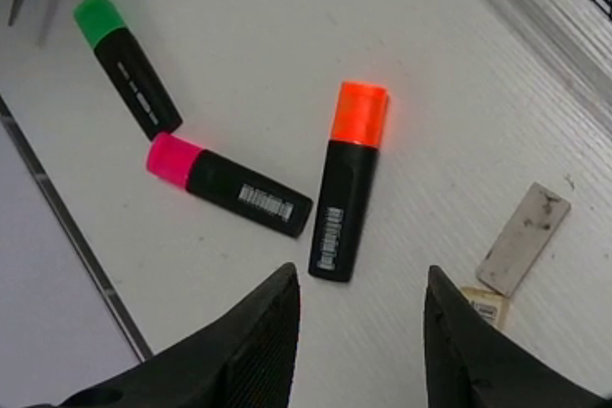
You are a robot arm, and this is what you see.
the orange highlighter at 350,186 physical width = 26 millimeters
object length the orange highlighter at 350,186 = 106 millimeters
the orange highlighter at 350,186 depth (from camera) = 340 millimeters
